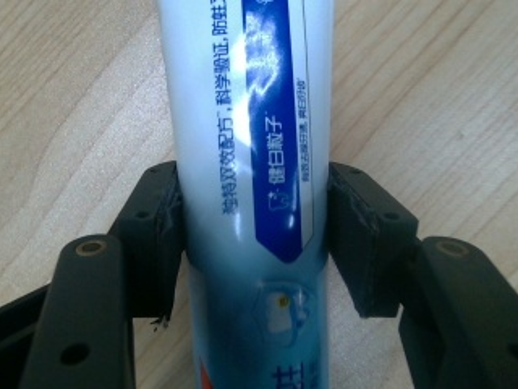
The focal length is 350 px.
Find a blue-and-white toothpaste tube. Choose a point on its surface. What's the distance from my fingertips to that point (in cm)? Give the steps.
Where the fingertips would meet: at (259, 218), depth ≈ 11.4 cm
Blue-and-white toothpaste tube: at (248, 47), depth ≈ 7.0 cm
Forward = object depth − fingertip depth = 7.0 − 11.4 = -4.4 cm
Right of the fingertips ≈ -0.6 cm
Down from the fingertips ≈ -3.7 cm
Total distance = √(forward² + right² + down²) = √((-4.4)² + (-0.6)² + (-3.7)²) = 5.8 cm
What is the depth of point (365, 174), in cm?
8.9
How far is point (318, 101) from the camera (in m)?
0.076
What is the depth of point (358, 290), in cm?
7.7
